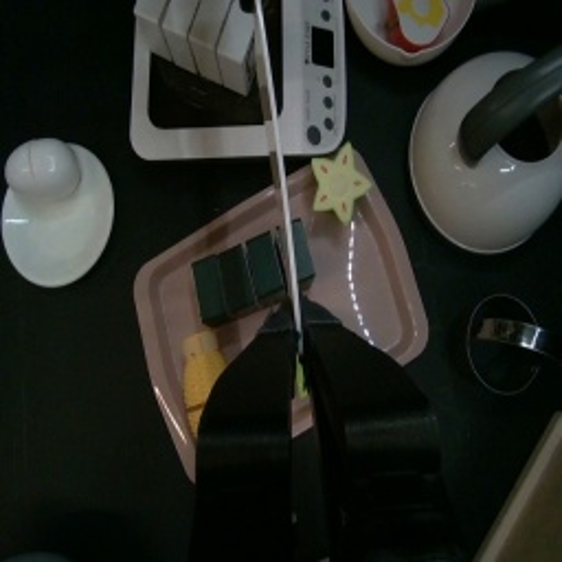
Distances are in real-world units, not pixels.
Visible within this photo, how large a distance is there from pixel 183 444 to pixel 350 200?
0.639ft

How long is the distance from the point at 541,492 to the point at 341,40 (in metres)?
0.307

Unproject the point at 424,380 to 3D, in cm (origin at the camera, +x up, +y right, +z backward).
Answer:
(-5.6, 11.7, -28.0)

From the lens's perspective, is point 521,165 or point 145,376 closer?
point 521,165

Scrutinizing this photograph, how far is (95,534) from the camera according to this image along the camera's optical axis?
277mm

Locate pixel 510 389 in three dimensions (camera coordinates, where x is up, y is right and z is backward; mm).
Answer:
(-60, 183, -273)

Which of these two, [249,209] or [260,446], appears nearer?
[260,446]

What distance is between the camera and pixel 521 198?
0.242 meters

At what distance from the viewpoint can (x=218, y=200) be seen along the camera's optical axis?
30.5 cm

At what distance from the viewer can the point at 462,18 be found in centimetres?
28.7

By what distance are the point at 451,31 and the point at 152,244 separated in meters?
0.289

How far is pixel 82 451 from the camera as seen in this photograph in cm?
28.4

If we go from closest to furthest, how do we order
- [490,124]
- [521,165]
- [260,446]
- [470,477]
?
[260,446] < [490,124] < [521,165] < [470,477]

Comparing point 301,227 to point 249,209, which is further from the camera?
point 249,209

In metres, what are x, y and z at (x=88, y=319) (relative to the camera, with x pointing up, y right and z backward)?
(-0.020, -0.166, -0.297)

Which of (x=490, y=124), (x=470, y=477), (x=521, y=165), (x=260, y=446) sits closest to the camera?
(x=260, y=446)

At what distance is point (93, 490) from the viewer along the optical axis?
11.04 inches

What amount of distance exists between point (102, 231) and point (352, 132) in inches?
8.99

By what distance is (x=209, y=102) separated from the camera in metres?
0.276

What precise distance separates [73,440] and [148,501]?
0.244 feet

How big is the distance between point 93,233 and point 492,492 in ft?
1.200

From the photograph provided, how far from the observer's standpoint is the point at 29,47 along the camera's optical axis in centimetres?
32.9

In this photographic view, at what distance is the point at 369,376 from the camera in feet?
0.276
